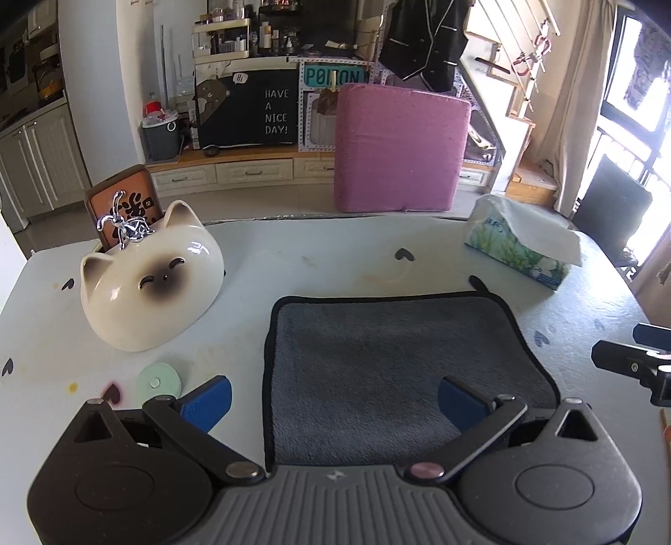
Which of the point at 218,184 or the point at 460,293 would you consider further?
the point at 218,184

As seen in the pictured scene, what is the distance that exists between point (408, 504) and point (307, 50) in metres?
2.065

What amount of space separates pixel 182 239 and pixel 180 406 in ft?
0.746

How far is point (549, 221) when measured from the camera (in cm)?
37.6

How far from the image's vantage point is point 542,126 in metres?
1.928

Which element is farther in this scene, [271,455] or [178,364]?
[178,364]

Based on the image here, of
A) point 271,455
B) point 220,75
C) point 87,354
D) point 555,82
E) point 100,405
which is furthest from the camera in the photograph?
point 555,82

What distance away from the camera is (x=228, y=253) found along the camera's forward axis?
0.396 meters

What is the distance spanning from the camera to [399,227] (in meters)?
0.457

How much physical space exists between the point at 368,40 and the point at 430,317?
1.753 m

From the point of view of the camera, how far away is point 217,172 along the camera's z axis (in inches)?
65.72

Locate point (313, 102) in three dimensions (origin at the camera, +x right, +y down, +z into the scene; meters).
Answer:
(-0.113, -1.093, 1.432)

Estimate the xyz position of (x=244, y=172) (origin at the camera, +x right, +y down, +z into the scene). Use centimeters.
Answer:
(-53.6, -79.5, 170.7)

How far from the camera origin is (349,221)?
17.98 inches

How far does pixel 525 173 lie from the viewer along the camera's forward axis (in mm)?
2009

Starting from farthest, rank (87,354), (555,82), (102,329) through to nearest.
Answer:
(555,82) → (87,354) → (102,329)

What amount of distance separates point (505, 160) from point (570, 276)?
73.70 inches

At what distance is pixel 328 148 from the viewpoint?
1661mm

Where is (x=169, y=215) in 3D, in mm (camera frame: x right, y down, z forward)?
(-162, -89, 268)

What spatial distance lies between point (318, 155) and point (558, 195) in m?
2.007

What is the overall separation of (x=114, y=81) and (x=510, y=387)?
2.058 metres

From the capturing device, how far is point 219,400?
123 mm

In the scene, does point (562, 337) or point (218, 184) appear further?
point (218, 184)
